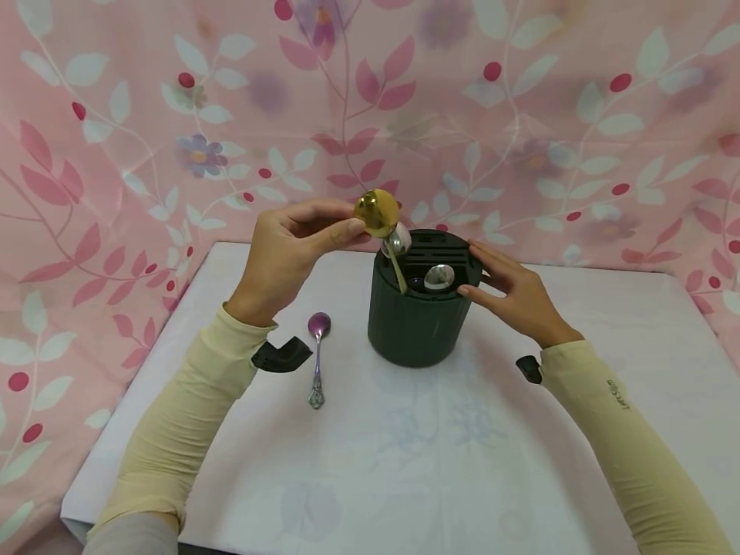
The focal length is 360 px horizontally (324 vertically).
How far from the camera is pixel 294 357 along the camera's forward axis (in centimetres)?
33.9

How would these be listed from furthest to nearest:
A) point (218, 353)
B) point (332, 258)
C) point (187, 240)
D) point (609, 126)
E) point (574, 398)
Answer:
point (332, 258)
point (187, 240)
point (609, 126)
point (574, 398)
point (218, 353)

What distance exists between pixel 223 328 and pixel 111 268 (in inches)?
12.77

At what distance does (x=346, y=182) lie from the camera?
2.173ft

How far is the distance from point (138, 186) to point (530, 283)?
0.61 m

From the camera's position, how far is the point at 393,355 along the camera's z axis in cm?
60.3

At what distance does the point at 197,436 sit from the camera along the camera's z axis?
13.21 inches

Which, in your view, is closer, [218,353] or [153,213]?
[218,353]

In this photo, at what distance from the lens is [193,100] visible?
0.56 metres

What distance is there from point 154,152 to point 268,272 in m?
0.47

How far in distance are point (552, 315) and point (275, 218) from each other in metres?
0.35

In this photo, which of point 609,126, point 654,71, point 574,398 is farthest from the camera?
point 609,126

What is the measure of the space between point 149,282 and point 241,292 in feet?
1.32

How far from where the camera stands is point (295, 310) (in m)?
0.70

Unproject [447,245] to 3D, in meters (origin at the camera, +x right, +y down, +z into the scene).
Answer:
(0.112, -0.053, 0.536)

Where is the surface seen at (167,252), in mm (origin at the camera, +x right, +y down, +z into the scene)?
(-365, -50, 621)

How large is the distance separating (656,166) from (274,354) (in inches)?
25.76

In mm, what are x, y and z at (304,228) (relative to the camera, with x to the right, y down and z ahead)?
(-61, -50, 329)

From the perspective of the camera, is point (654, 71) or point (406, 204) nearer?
point (654, 71)

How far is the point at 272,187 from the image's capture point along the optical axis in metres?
0.71

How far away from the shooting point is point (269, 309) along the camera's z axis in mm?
316

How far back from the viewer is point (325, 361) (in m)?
0.62

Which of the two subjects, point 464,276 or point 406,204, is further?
point 406,204
